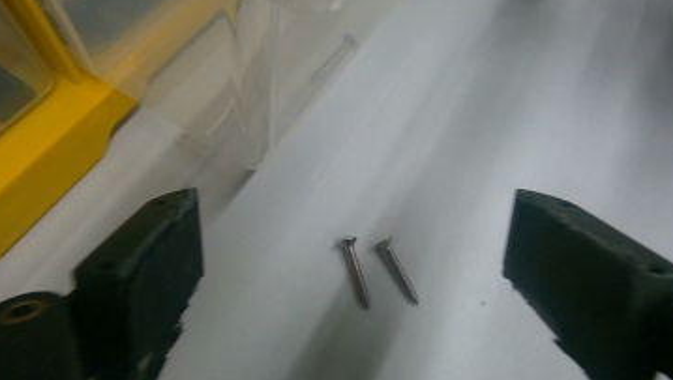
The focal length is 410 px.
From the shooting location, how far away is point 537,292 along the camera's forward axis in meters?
0.09

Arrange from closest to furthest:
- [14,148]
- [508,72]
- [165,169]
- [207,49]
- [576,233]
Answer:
[576,233]
[14,148]
[165,169]
[207,49]
[508,72]

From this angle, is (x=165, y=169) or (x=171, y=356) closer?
(x=171, y=356)

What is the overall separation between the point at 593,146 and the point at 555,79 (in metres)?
0.04

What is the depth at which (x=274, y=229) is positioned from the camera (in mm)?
148

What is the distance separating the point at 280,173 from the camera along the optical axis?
159 millimetres

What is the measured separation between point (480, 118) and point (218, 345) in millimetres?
142

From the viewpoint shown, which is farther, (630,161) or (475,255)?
(630,161)

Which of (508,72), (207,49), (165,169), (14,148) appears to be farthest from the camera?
(508,72)

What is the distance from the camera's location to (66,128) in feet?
0.41

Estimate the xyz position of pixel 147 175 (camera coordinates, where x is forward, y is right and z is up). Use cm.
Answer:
(15.0, -7.2, 0.6)

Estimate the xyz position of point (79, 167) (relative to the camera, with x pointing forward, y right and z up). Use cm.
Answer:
(13.9, -9.1, 0.8)

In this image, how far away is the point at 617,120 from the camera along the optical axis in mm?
194

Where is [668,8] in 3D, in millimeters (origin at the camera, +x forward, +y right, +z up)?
(237, 187, 103)

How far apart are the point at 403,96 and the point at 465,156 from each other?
38 mm

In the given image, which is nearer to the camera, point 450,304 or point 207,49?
point 450,304

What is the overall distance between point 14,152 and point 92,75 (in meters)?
0.04

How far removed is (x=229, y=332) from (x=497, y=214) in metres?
0.11

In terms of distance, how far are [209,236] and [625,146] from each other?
0.605 feet

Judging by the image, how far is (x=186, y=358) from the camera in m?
0.12

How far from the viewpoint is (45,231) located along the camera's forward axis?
0.14 m

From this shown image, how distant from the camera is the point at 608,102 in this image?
199 mm

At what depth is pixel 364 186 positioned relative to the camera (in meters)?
0.16
